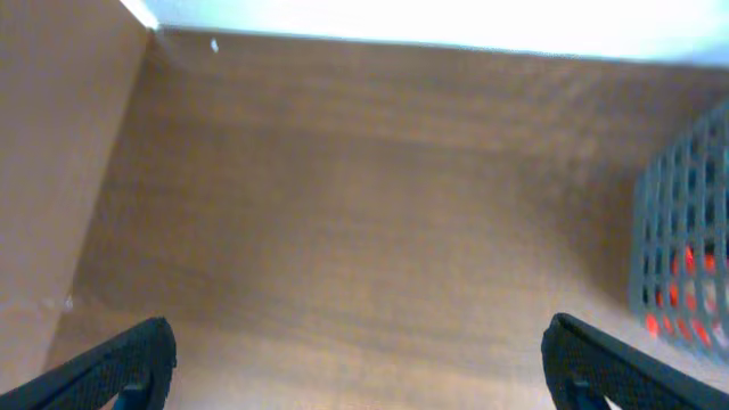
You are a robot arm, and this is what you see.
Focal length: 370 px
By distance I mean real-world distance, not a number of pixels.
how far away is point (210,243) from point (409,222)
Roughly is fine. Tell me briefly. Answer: The distance is about 10 inches.
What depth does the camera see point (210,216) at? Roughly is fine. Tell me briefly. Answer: I'd say 19 inches.
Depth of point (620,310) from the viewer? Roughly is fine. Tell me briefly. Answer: It's about 17 inches away.
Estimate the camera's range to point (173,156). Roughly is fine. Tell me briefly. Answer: Estimated at 20 inches.
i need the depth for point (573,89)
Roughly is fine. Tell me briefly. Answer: 19 inches or so.
